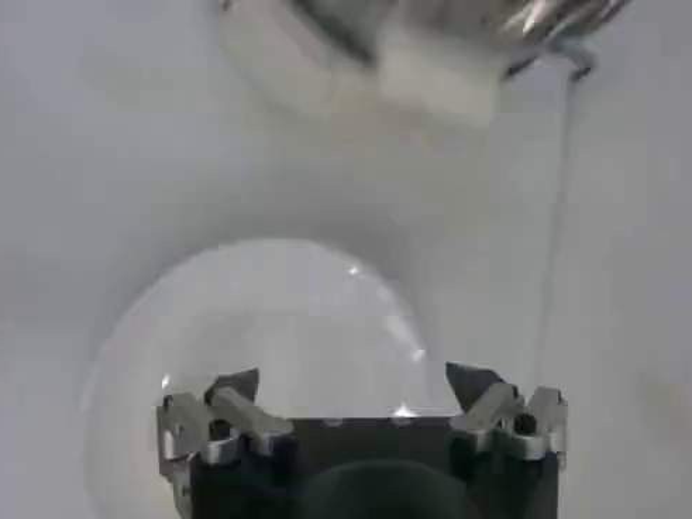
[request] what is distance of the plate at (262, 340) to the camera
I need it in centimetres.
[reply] 41.1
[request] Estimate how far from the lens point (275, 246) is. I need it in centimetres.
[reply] 40.2
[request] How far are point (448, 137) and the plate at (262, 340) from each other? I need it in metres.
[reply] 0.292
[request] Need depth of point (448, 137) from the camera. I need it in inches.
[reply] 19.8
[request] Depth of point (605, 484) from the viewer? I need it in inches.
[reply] 17.9
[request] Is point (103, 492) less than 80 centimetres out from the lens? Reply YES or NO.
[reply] YES
